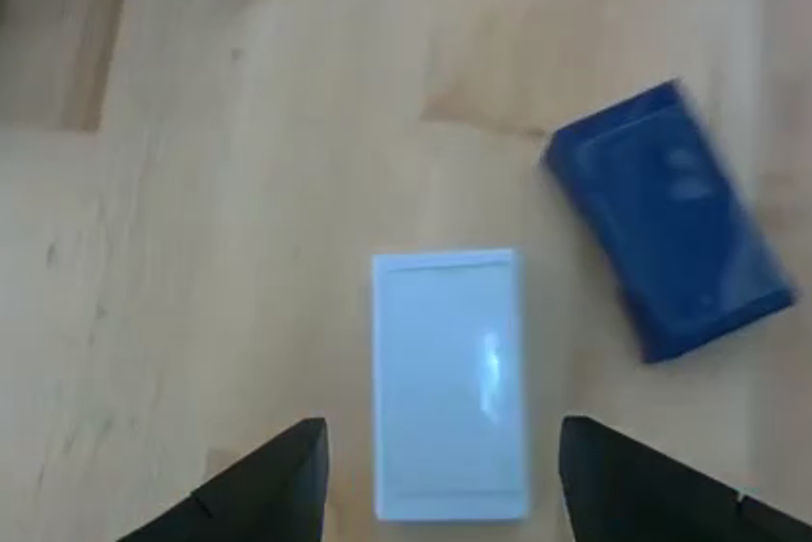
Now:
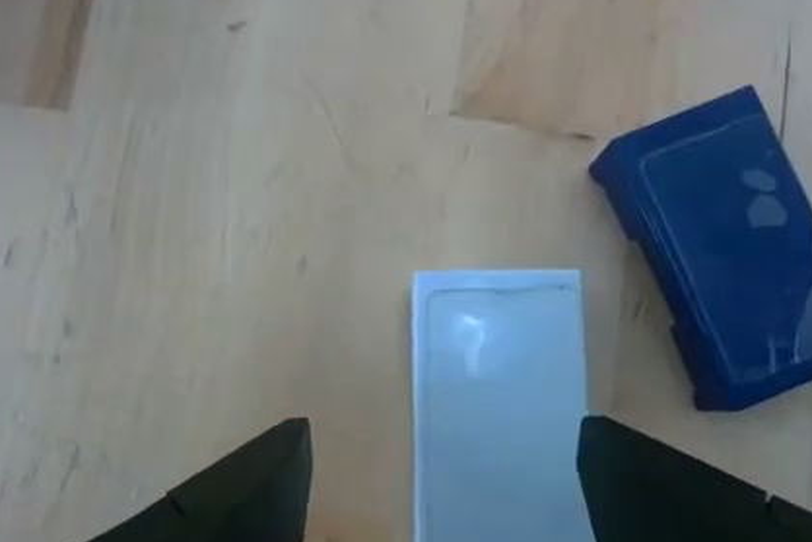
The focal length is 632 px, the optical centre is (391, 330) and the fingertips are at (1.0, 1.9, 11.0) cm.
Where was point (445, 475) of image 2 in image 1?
[403, 425]
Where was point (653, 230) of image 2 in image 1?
[593, 208]
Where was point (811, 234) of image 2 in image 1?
[727, 204]
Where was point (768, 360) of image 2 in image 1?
[698, 314]
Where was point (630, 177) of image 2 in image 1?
[570, 164]
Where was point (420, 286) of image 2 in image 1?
[379, 267]
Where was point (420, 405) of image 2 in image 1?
[379, 365]
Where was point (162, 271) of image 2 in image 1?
[175, 263]
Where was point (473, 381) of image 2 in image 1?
[422, 344]
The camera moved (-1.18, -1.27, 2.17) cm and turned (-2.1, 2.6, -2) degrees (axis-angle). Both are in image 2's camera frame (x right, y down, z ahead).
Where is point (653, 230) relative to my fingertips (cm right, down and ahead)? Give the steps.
Match in image 1: (593, 208)
Lens distortion: small
Without the rotation = (593, 208) rotated by (2.1, -2.6, 2) degrees = (568, 192)
Disparity in x = 568 - 653 = -85 px
Pixels from centre = 568 - 391 = 177 px
Depth = (focal length * move right - pixels from centre * move ahead) / disparity = (632 * (-1.18) - 177 * 2.17) / (-85) = (-745.76 - 384.09) / (-85) = -1129.85 / (-85) = 13.3 cm
Right of the camera = (x - centre x) * depth / focal length = (653 - 391) * 13.3 / 632 = 5.5 cm
Down from the camera = (y - centre y) * depth / focal length = (230 - 330) * 13.3 / 632 = -2.1 cm
Offset = (right, down, depth) - fingertips = (5.5, -2.1, 13.3) - (1.0, 1.9, 11.0) = (4.5, -4.0, 2.3) cm
Between the fingers? no
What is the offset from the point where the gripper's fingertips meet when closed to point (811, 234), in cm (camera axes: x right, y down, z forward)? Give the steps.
Match in image 1: (727, 204)
Lens distortion: small
Without the rotation = (727, 204) rotated by (2.1, -2.6, 2) degrees = (698, 194)
Disparity in x = 698 - 811 = -113 px
Pixels from centre = 698 - 391 = 307 px
Depth = (focal length * move right - pixels from centre * move ahead) / disparity = (632 * (-1.18) - 307 * 2.17) / (-113) = (-745.76 - 666.19) / (-113) = -1411.95 / (-113) = 12.5 cm
Right of the camera = (x - centre x) * depth / focal length = (811 - 391) * 12.5 / 632 = 8.3 cm
Down from the camera = (y - centre y) * depth / focal length = (234 - 330) * 12.5 / 632 = -1.9 cm
Offset = (right, down, depth) - fingertips = (8.3, -1.9, 12.5) - (1.0, 1.9, 11.0) = (7.3, -3.8, 1.5) cm
Between the fingers? no
